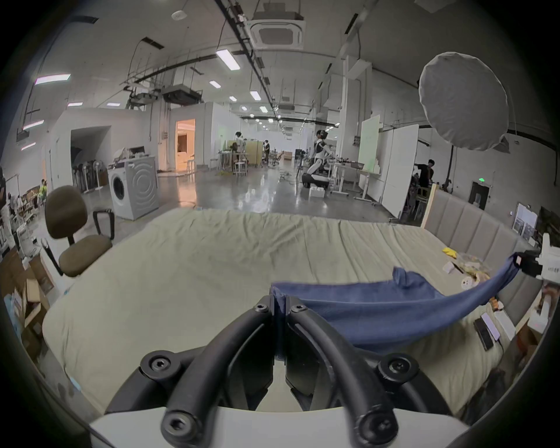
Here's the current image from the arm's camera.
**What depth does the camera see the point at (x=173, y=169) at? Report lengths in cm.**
about 601.2 centimeters

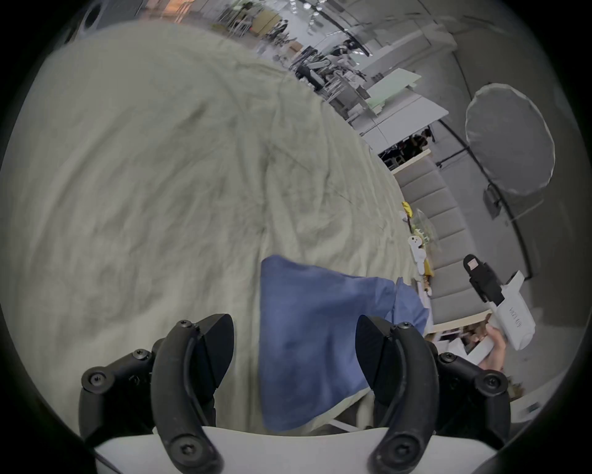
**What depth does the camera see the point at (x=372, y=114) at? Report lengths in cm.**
about 306.5 centimeters

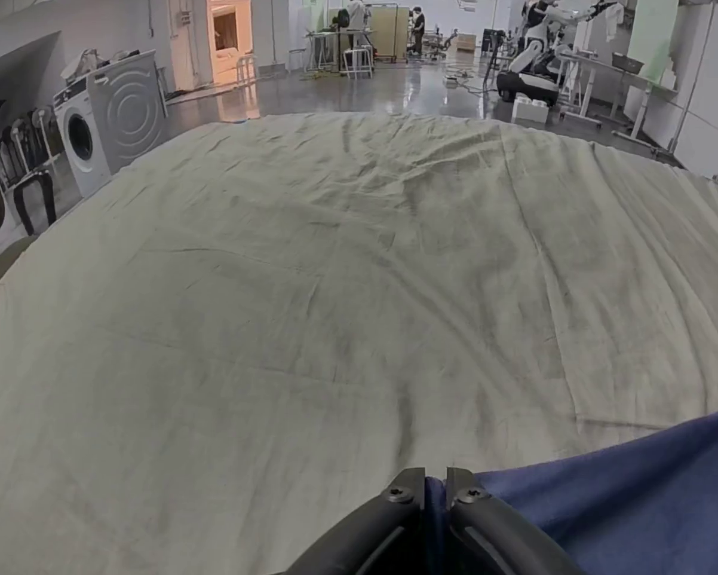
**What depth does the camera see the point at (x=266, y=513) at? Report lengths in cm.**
about 16.3 centimeters

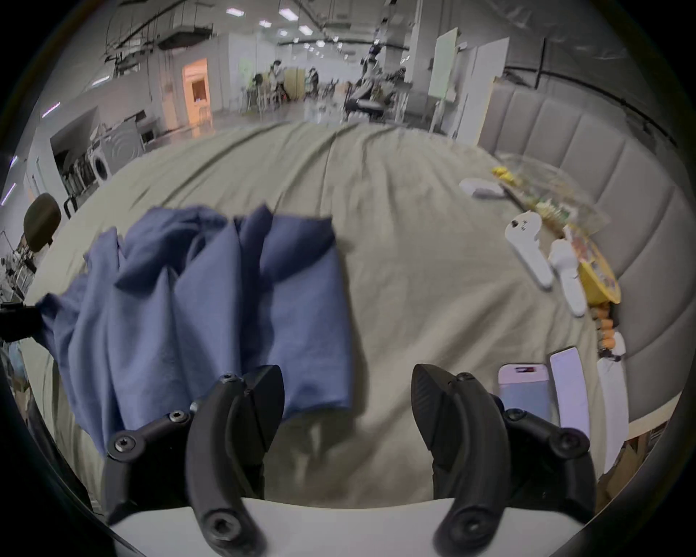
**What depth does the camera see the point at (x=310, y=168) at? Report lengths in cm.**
about 34.3 centimeters

